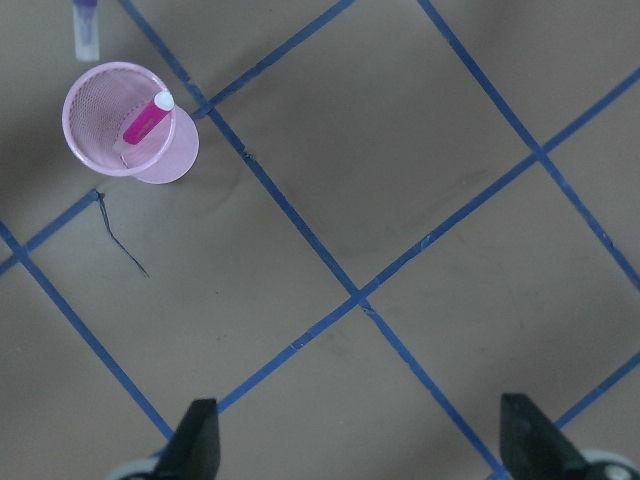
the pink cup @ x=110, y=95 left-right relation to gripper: Left.
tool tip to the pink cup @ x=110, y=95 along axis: 268 mm.
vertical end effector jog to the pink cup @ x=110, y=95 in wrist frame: Up 157 mm.
